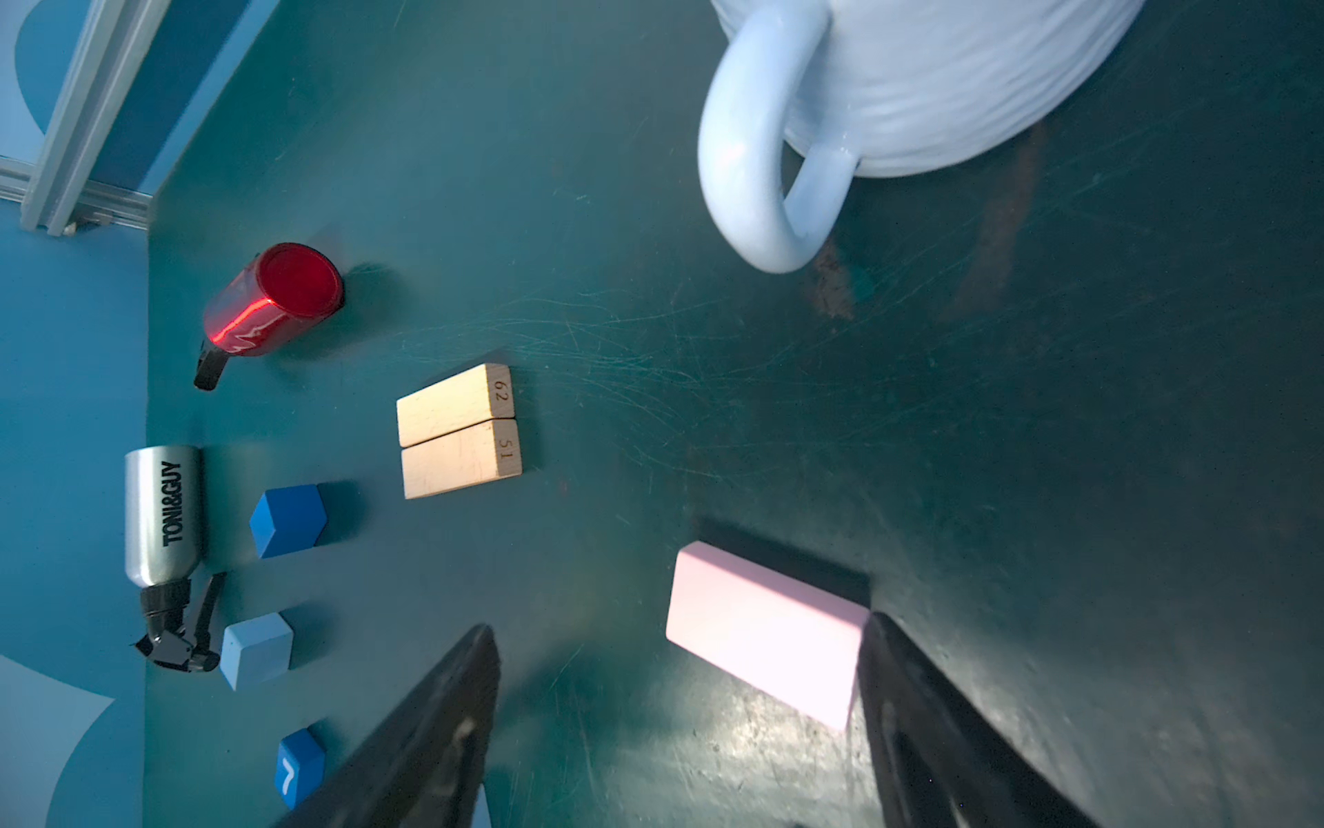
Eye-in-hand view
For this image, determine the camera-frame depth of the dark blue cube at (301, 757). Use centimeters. approx. 29.6 cm
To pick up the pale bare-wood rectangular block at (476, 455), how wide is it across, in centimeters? approx. 2.5 cm
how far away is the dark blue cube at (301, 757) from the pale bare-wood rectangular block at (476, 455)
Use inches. approx. 9.9 in
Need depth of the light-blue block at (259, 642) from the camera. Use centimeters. approx. 31.8 cm
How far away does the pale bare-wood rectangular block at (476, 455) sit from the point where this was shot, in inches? approx. 8.5 in
